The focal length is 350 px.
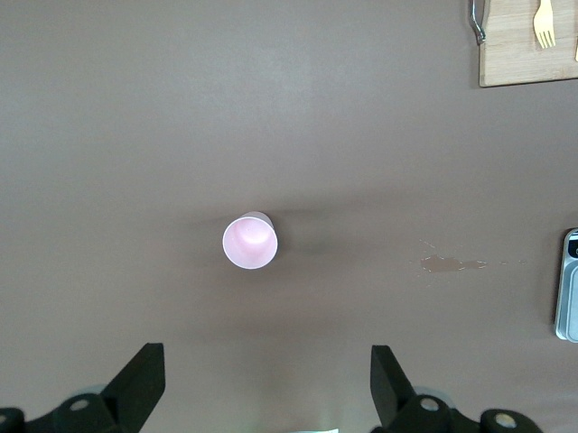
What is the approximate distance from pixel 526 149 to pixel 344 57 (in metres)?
0.321

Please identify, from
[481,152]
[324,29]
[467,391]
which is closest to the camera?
[324,29]

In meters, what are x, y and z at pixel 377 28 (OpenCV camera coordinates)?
(0.122, -0.275, 0.497)

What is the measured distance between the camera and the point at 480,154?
545 millimetres

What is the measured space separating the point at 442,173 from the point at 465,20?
22.0 cm

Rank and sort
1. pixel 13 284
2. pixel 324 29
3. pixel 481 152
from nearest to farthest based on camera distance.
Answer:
pixel 324 29
pixel 481 152
pixel 13 284

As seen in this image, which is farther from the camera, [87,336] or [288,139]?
[87,336]

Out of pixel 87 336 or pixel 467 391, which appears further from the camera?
pixel 467 391

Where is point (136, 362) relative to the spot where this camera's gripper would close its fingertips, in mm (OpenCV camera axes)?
(-48, -9, -34)

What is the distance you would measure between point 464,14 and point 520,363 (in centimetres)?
60.3

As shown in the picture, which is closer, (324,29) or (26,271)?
(324,29)

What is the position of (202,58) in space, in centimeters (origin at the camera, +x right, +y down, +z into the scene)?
(-12.8, -23.4, 50.2)

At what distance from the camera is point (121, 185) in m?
0.545

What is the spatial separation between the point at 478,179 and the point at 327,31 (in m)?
0.326

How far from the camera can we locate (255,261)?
518 millimetres

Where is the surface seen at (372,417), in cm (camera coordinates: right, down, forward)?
(15.4, 37.7, 66.5)

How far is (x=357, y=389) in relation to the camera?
25.50 inches

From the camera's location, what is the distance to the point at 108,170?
21.22 inches

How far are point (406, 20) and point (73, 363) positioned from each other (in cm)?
78.8

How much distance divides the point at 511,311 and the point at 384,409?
609mm

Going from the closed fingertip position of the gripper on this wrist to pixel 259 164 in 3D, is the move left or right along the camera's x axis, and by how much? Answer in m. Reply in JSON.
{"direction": "left", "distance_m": 0.039}

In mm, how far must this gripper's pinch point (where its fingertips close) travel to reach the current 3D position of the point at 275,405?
566

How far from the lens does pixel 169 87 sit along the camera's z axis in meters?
0.511

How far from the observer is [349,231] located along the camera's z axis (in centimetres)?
57.3

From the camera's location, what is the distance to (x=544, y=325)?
2.043 ft

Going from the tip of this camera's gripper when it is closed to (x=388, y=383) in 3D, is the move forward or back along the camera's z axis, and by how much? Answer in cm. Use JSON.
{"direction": "back", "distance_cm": 4.4}

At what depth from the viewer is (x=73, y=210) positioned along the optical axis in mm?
553
